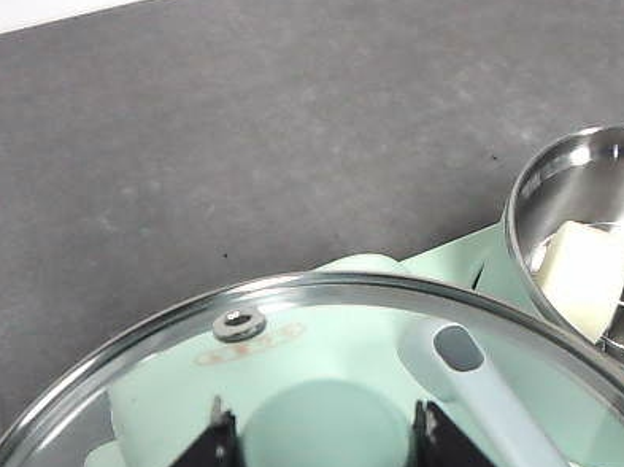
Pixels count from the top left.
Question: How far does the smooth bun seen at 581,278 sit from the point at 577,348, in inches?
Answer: 7.1in.

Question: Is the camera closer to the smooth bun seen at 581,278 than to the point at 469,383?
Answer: No.

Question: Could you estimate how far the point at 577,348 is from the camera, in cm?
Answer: 17.4cm.

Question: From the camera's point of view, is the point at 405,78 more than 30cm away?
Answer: Yes.

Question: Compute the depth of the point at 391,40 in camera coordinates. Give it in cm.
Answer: 63.6cm.

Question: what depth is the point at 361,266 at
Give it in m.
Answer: 0.403m.

